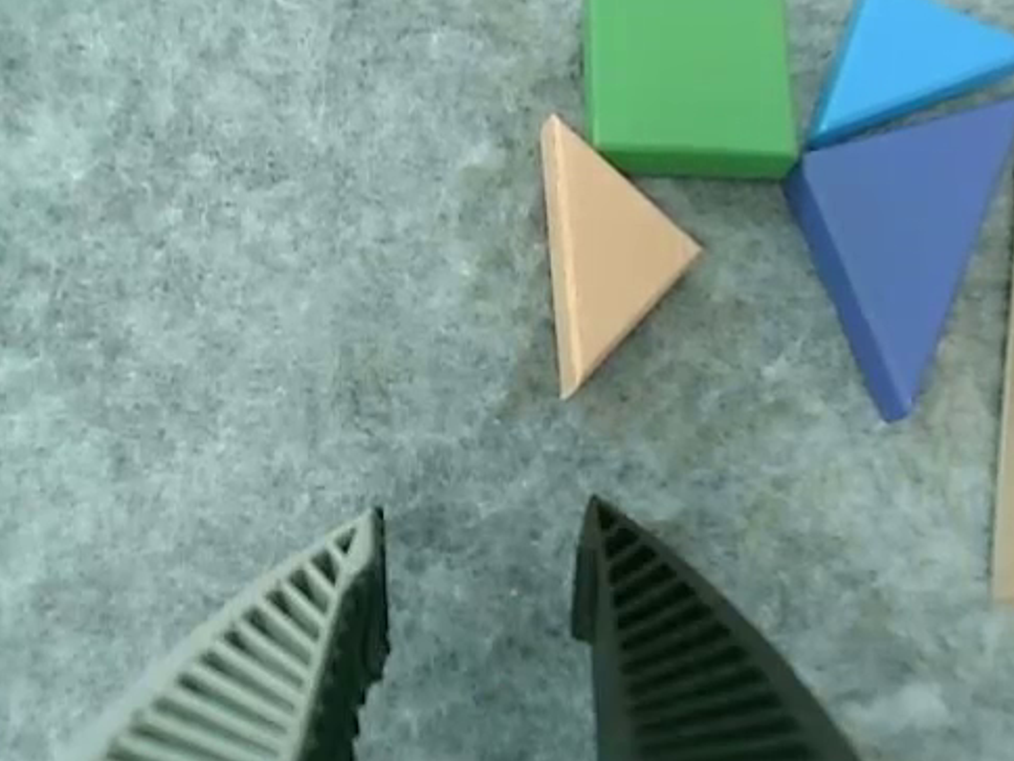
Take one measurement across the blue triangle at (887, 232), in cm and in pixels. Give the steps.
True size: about 3.2 cm
Opposite edges: (786, 195), (967, 263)
Apparent size = sqrt((967 - 786)^2 + (263 - 195)^2) = 193 px
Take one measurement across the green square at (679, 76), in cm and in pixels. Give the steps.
True size: about 3.5 cm
Opposite edges: (585, 76), (788, 76)
Apparent size = 788 - 585 = 203 px
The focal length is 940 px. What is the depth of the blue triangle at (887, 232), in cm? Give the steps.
Depth = focal length * true size / apparent size = 940 * 3.2 / 193 = 15.6 cm
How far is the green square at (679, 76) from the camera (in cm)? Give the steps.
Depth = focal length * true size / apparent size = 940 * 3.5 / 203 = 16.2 cm
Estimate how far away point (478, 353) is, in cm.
15.7
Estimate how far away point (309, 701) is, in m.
0.093
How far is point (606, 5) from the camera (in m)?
0.164
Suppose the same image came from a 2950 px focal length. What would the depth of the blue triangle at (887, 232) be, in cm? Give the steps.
Depth = focal length * true size / apparent size = 2950 * 3.2 / 193 = 48.9 cm
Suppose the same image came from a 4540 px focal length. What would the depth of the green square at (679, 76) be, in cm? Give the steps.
Depth = focal length * true size / apparent size = 4540 * 3.5 / 203 = 78.3 cm
